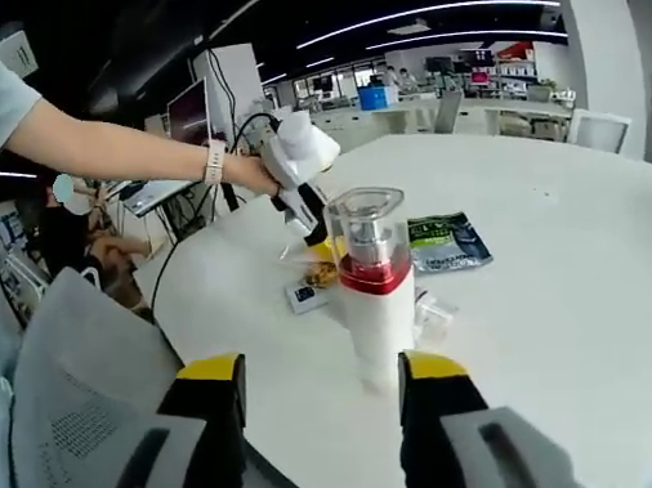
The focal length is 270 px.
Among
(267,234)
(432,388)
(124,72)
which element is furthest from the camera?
(124,72)

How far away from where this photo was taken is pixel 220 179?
12.19 inches

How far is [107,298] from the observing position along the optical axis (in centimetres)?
28.4

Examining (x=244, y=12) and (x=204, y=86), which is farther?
(x=244, y=12)

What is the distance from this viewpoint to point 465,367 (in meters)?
0.200

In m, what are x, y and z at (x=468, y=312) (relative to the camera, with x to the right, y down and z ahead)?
(0.150, 0.073, 0.252)

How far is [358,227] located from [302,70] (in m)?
5.738

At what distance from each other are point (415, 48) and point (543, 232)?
18.420 feet

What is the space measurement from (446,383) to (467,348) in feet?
0.554

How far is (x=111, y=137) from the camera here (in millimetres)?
224

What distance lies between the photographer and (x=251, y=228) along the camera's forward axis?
1.880 ft

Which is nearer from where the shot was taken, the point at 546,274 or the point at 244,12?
the point at 546,274

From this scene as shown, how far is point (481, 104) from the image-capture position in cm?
184.0

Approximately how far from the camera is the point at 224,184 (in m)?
0.840

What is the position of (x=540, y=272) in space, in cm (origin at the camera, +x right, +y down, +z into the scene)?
(26.6, 3.8, 25.8)

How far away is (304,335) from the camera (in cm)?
28.4

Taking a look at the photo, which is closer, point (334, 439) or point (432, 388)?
point (432, 388)

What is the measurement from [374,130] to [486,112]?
1.145 m

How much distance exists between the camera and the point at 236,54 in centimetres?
359.7

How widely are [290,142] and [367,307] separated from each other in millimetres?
191

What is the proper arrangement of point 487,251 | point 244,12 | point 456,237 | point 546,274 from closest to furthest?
1. point 546,274
2. point 487,251
3. point 456,237
4. point 244,12

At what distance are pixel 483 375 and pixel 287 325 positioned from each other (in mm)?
216

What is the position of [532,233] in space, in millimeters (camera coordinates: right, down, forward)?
(312, -12, 322)
